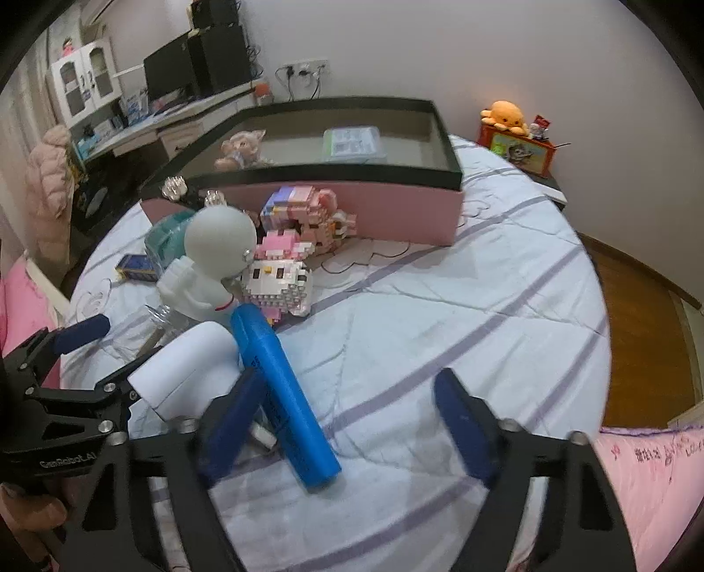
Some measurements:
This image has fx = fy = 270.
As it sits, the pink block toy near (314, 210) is 0.045 metres tall.
